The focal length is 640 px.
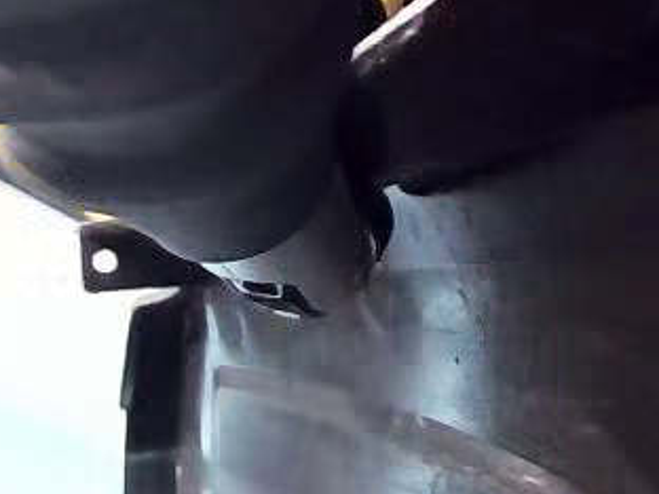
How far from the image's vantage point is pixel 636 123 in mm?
75

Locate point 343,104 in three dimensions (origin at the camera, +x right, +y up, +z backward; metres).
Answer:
(0.002, 0.020, -0.086)

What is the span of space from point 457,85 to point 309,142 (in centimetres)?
2.2

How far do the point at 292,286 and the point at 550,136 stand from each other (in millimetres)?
48

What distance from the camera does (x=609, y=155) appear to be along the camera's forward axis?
79 millimetres

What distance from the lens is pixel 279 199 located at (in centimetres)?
8.1

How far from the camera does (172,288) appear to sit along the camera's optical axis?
0.152 metres

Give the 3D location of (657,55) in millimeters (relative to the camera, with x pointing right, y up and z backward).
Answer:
(36, 21, -68)

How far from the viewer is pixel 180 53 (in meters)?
0.054

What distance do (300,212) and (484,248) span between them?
3.1cm

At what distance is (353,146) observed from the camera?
0.096 m

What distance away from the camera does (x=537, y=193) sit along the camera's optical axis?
89 mm

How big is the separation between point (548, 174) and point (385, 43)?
0.029 m

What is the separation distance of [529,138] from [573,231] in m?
0.015

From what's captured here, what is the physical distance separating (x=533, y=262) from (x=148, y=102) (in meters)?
0.062

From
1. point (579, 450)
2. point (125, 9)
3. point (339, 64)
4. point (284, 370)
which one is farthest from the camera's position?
point (284, 370)

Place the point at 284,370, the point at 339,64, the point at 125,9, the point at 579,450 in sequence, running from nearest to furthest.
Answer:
the point at 125,9
the point at 339,64
the point at 579,450
the point at 284,370

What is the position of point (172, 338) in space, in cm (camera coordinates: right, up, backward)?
(-4.1, -2.4, -16.8)

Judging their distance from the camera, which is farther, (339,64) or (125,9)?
(339,64)

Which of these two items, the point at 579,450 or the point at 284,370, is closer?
the point at 579,450

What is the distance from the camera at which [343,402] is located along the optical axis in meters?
0.134

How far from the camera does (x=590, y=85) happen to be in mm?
74

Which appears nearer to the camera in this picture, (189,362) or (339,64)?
(339,64)
